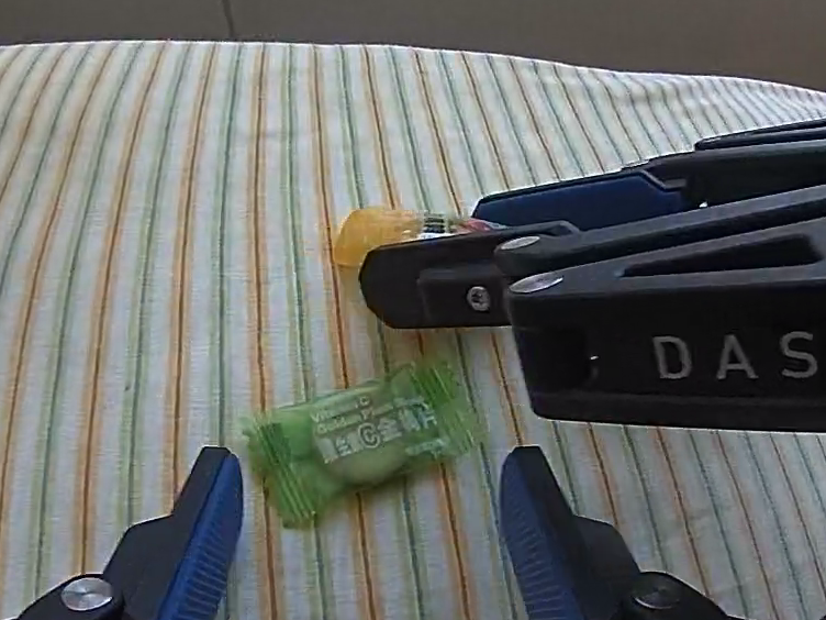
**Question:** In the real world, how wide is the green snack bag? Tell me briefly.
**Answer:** Approximately 0.9 inches.

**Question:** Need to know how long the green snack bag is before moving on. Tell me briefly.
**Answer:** 1.9 inches end to end.

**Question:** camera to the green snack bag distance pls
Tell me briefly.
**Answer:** Somewhere near 5.5 inches.

